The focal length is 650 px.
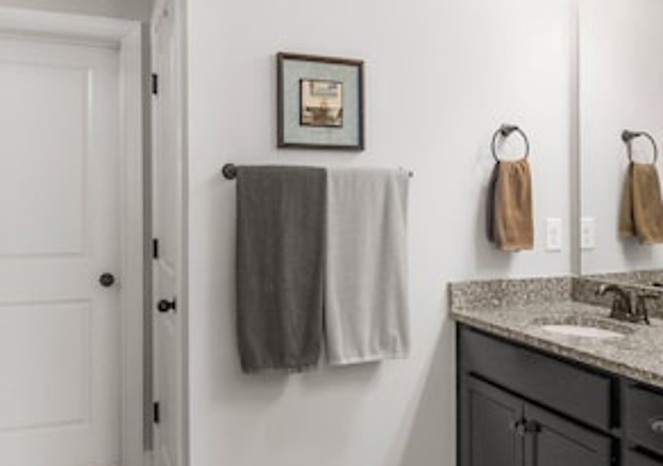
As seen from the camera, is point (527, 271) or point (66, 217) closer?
point (527, 271)

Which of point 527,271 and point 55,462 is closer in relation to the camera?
point 527,271

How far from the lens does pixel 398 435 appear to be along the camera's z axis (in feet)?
7.65

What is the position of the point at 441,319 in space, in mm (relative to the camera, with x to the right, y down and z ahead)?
(410, 309, 2364)

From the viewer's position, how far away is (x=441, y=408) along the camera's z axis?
7.85ft

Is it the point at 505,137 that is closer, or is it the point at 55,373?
the point at 505,137

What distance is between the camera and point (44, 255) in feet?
10.4

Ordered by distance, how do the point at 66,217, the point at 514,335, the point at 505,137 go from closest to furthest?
1. the point at 514,335
2. the point at 505,137
3. the point at 66,217

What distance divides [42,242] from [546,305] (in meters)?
2.30

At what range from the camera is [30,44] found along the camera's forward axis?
10.1ft

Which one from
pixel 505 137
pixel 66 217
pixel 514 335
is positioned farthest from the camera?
pixel 66 217

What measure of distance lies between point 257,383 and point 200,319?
11.0 inches

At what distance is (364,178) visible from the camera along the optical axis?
2.14 meters

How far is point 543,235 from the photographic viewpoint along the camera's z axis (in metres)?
2.45

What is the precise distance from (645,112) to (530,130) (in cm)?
42

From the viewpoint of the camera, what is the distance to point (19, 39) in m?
3.07

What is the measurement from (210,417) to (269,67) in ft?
3.68

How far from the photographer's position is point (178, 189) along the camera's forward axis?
2.22 m

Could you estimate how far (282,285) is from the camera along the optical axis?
2.05 meters

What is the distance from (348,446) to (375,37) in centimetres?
141

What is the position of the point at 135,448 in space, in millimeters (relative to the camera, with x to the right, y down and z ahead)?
(-917, 1011, 3240)

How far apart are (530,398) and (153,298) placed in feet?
6.28

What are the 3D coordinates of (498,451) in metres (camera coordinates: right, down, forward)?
(0.56, 0.71, 2.15)
